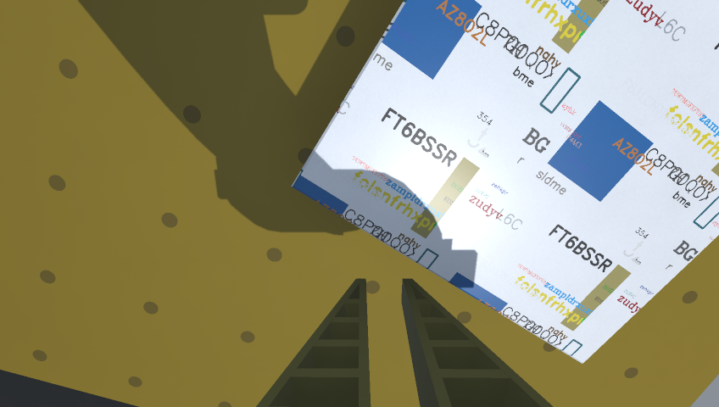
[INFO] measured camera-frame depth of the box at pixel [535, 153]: 10.2 cm
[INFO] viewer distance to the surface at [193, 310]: 18.8 cm
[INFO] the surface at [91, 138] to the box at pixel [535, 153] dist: 20.0 cm
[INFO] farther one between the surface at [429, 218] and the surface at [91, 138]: the surface at [91, 138]
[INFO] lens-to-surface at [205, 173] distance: 16.4 cm
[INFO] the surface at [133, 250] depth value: 17.7 cm
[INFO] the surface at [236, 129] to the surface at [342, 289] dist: 10.4 cm
